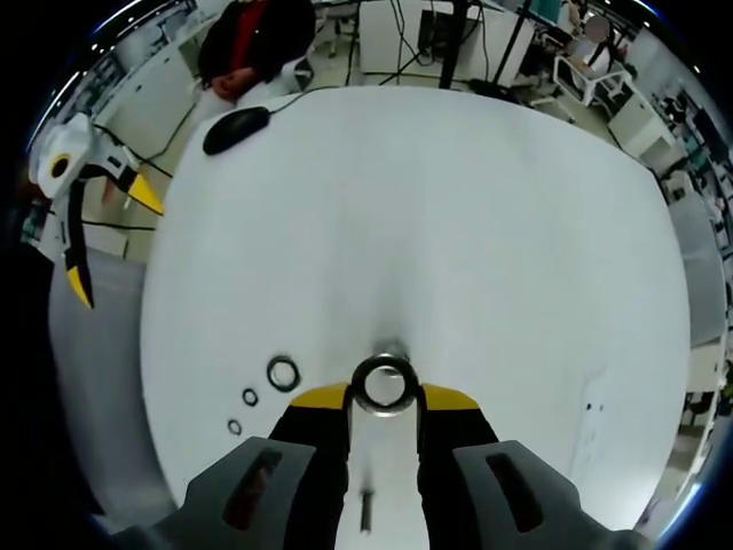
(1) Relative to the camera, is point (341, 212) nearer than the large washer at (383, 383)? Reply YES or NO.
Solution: NO
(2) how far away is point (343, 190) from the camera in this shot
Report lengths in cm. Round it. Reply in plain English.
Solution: Relative to the camera, point (343, 190) sits at a depth of 24 centimeters.
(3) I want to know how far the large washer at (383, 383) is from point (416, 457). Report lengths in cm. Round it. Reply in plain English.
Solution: In the real scene, the large washer at (383, 383) and point (416, 457) are separated by 8 centimeters, point to point.
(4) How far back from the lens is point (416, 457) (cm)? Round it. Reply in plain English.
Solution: In this image, the depth of point (416, 457) is roughly 18 centimeters.
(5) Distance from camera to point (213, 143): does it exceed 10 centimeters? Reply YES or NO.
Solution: YES
